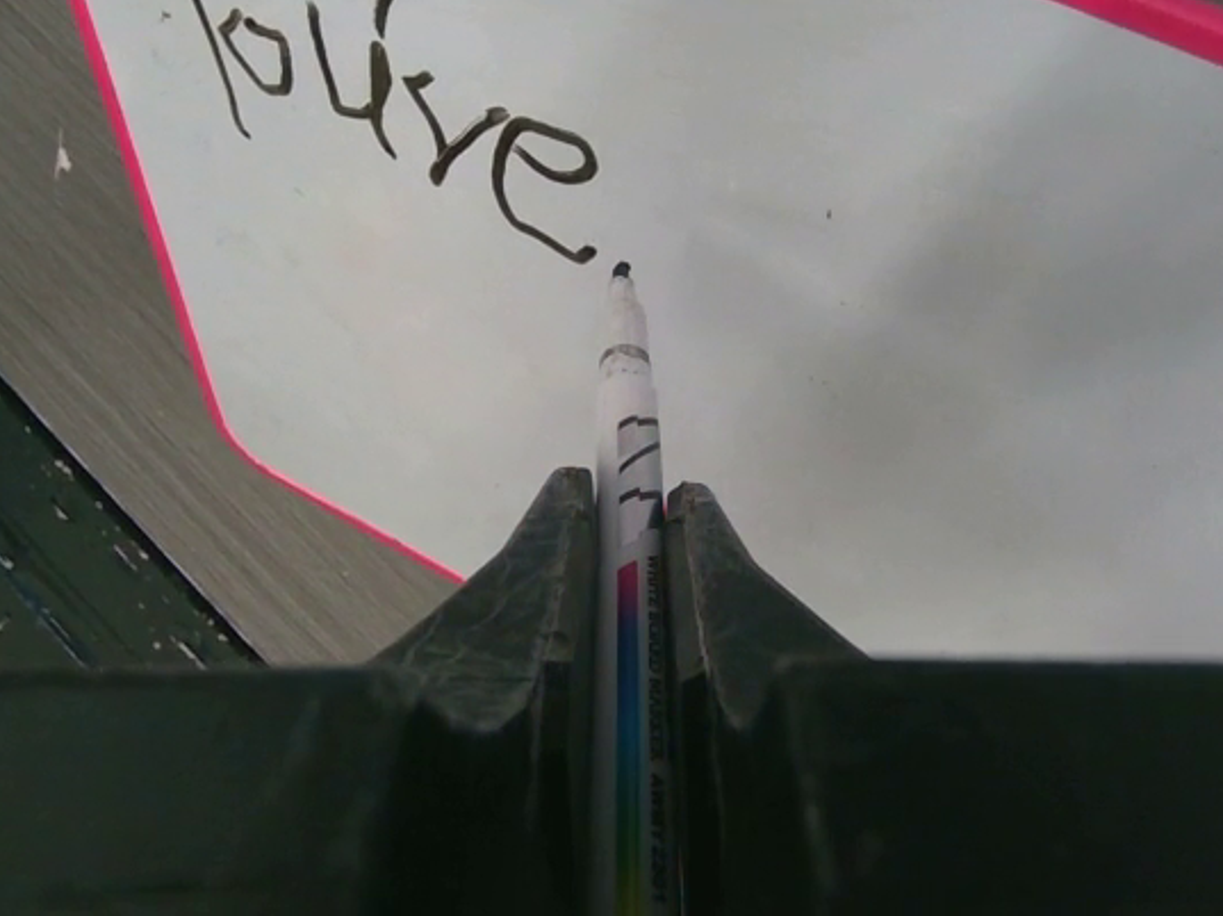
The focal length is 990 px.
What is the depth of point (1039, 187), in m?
0.17
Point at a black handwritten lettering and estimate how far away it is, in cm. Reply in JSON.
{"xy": [267, 33], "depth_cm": 23.2}
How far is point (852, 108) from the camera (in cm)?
17.4
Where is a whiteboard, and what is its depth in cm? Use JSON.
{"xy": [1146, 381], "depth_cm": 18.2}
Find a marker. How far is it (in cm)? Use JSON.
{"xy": [636, 860], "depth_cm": 8.9}
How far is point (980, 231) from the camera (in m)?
0.18
